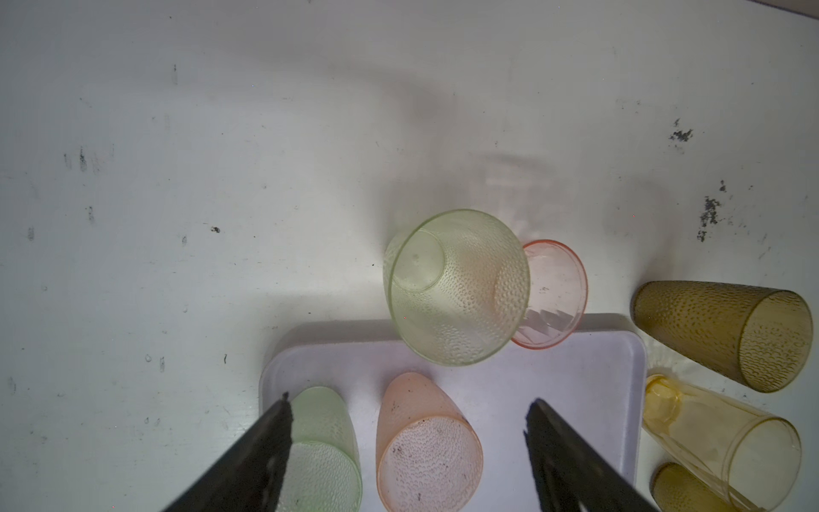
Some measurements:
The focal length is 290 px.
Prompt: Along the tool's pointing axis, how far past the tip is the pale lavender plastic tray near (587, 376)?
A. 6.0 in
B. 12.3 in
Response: A. 6.0 in

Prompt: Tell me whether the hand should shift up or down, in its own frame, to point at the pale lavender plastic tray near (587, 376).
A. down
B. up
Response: A. down

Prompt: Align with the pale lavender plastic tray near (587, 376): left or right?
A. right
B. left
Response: A. right

